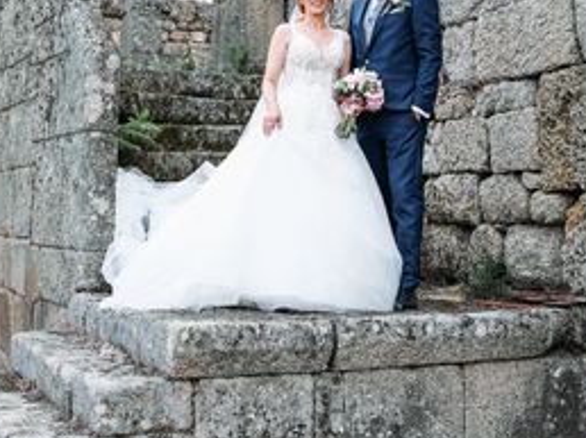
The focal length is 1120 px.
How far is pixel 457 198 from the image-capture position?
5.59 meters

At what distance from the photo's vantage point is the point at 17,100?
6584 millimetres

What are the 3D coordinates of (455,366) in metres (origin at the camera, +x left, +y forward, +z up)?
(-0.62, 4.38, -0.56)

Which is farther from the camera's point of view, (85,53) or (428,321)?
(85,53)

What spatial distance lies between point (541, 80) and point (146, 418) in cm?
233

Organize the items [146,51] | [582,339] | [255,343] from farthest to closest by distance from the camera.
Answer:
[146,51]
[582,339]
[255,343]

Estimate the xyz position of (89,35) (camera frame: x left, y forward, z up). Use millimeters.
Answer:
(985, 5331, 891)

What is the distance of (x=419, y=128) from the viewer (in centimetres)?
499

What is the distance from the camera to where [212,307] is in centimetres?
452

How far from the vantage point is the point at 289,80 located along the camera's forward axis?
16.4 feet

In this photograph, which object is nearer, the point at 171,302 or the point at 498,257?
the point at 171,302

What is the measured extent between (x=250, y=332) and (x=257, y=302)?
507 millimetres

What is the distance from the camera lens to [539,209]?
5.02 metres

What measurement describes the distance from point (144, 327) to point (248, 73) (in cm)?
382

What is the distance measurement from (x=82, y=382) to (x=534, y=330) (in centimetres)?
179

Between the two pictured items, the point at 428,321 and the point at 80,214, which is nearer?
the point at 428,321

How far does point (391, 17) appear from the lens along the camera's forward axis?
502cm

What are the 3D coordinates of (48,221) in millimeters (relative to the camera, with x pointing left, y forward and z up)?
(1296, 5889, -12)

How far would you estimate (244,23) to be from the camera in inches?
352

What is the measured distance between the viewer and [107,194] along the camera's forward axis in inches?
211

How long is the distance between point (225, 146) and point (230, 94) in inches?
19.5

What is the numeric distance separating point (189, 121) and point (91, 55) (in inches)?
58.9

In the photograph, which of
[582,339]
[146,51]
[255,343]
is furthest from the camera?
[146,51]
